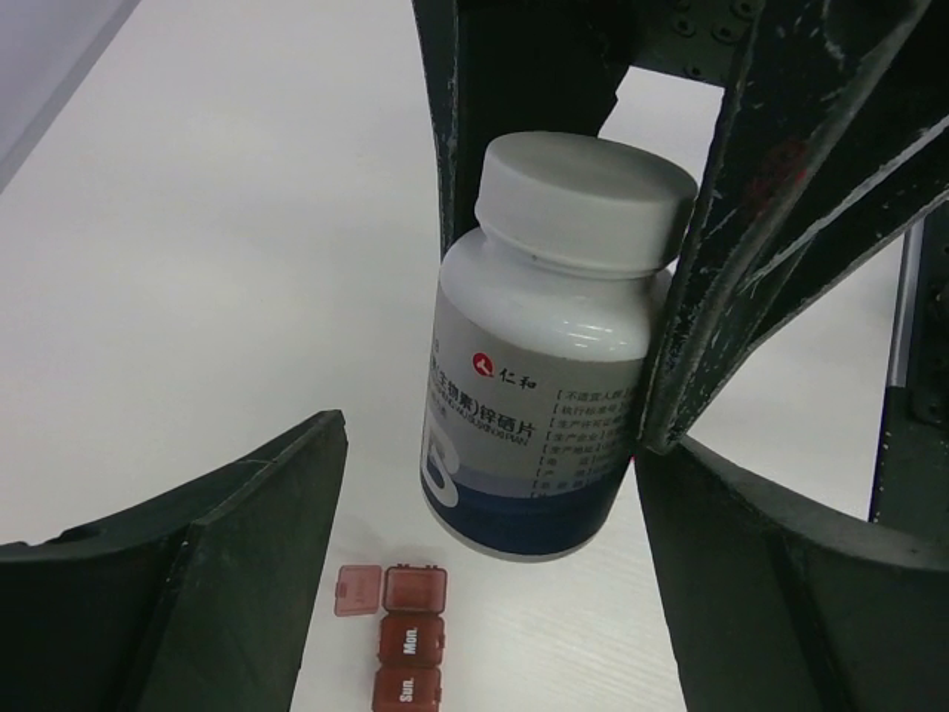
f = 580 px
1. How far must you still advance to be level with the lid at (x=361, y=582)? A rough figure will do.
Around 4 cm forward.
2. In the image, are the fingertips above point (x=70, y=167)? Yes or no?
No.
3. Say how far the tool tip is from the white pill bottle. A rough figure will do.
My estimate: 6 cm.
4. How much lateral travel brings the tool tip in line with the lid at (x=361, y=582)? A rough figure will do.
Something like 7 cm to the left.
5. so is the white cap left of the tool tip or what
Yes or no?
no
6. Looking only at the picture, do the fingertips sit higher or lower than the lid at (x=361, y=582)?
The fingertips are higher in the picture.
